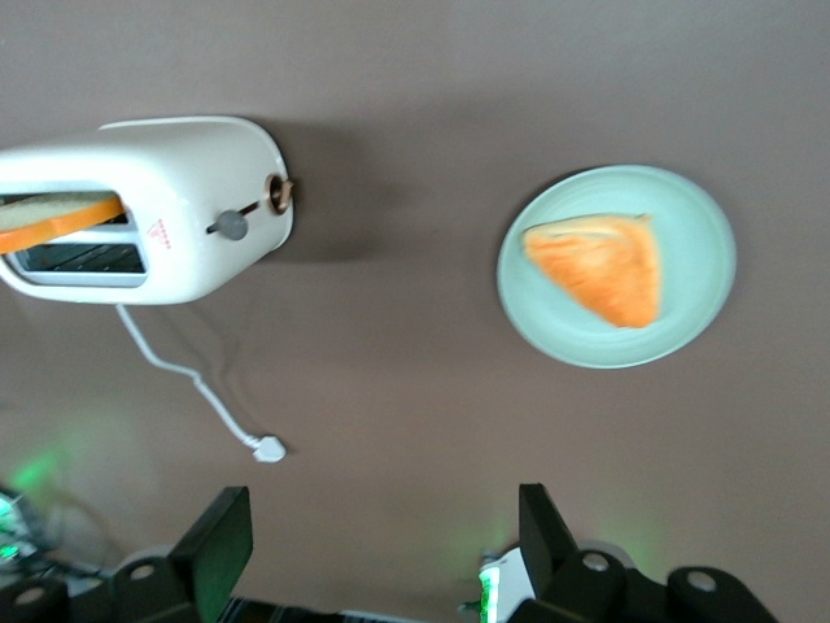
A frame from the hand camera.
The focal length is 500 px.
In the camera image, is it false that the triangular pastry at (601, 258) isn't on the white toaster's right?
A. no B. yes
=> B
If you push the white toaster sideways from its left side, as seen from the camera, does it move away from the gripper or toward the gripper?
A. toward the gripper B. away from the gripper
=> A
